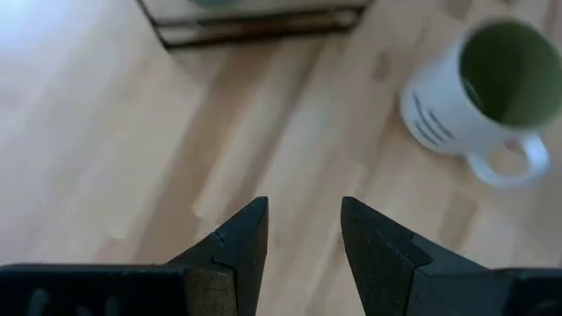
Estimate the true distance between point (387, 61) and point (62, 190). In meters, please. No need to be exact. 0.34 m or so.
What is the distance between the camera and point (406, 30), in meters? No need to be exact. Looks like 0.32 m.
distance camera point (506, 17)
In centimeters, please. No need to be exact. 34 cm from the camera.
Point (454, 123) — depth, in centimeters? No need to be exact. Estimated at 23 cm.
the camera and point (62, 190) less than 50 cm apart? Yes
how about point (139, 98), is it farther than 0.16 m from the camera Yes
